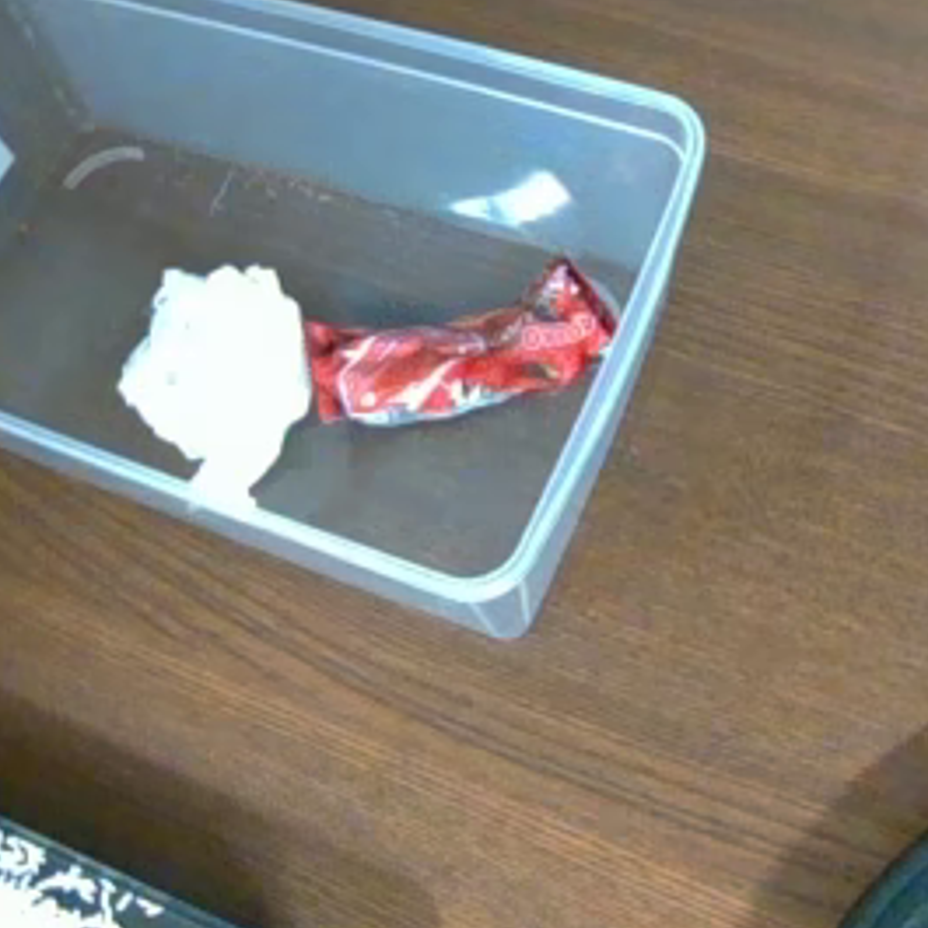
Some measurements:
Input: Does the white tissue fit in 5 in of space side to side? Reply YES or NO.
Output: YES
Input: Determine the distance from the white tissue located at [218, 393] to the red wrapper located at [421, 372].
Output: 3.2 in
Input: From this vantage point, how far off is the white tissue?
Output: 17.5 in
